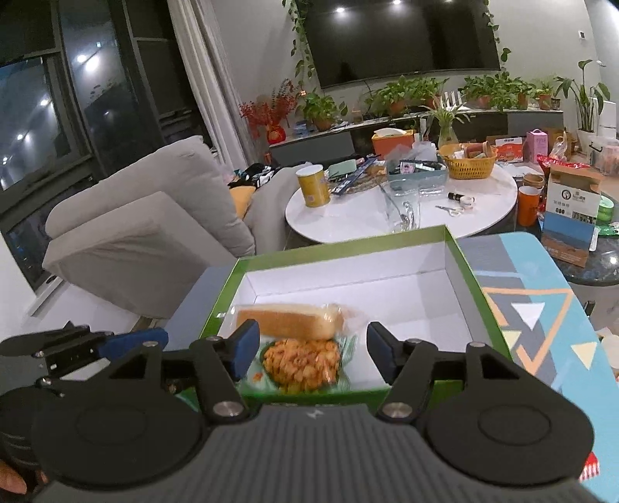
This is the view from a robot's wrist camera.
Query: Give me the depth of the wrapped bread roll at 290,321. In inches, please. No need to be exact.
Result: It's 11 in away.
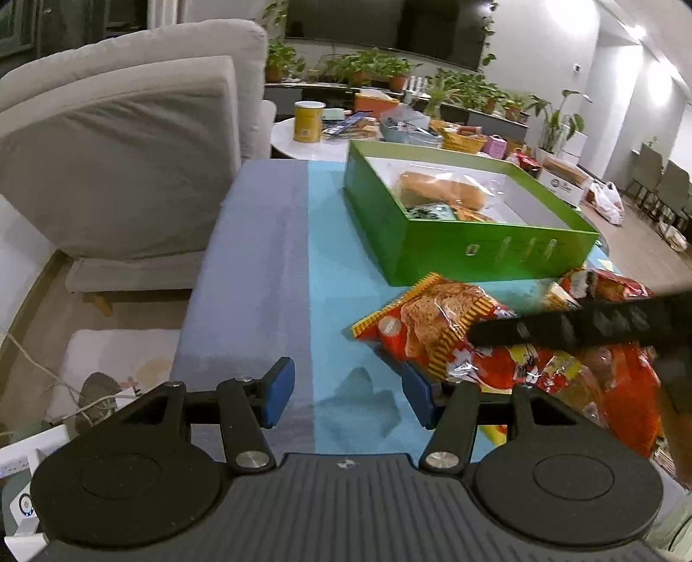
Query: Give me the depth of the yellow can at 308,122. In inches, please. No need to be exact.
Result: It's 32 in away.
